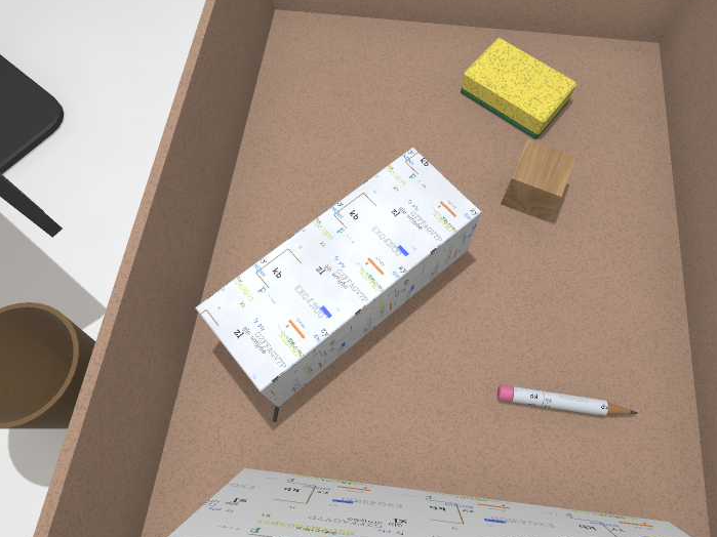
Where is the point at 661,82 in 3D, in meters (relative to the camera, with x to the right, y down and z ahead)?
(0.289, -0.178, 0.505)

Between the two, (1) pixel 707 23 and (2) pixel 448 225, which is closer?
(2) pixel 448 225

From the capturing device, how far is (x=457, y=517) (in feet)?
1.024

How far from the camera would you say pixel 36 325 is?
0.348 m

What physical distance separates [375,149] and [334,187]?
53mm

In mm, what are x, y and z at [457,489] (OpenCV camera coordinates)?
(70, 156, 372)

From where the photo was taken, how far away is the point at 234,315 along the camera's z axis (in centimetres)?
35.4

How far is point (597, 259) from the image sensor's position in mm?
436

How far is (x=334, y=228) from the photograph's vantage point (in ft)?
1.235

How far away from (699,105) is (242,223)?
1.287 ft

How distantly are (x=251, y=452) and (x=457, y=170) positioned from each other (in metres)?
0.288

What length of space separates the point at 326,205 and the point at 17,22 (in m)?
0.387

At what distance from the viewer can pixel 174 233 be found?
372mm

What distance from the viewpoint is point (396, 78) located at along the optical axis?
0.515 m

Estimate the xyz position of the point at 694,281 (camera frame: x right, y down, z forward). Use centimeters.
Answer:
(26.3, 1.0, 41.0)

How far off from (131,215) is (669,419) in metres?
0.460

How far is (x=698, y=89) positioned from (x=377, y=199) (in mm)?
291

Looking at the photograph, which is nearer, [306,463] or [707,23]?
[306,463]

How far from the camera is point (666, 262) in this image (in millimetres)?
433

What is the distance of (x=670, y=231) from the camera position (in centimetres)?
44.4
